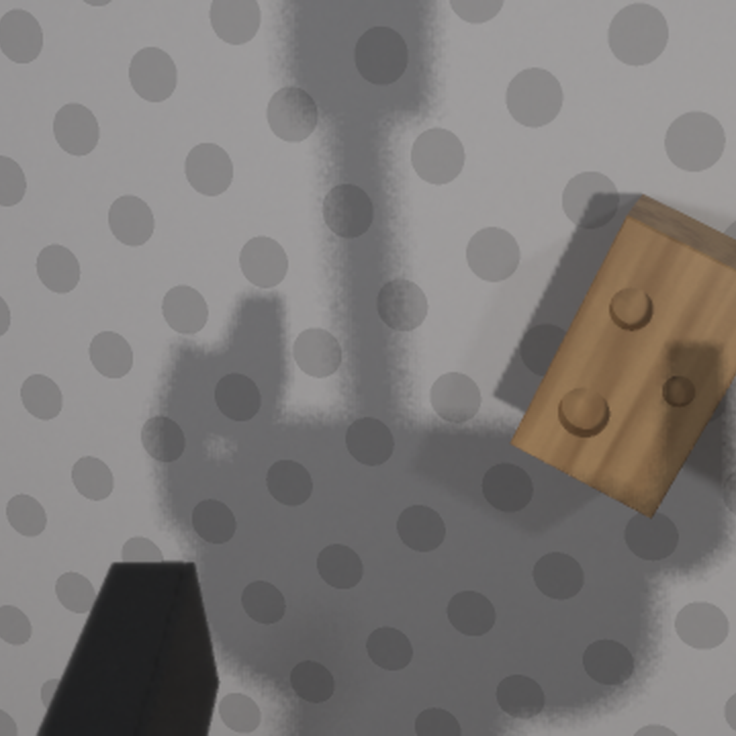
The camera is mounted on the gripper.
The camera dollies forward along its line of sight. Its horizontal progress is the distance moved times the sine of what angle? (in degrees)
24 degrees
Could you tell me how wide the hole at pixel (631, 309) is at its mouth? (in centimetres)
1 cm
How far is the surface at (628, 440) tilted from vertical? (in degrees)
90 degrees
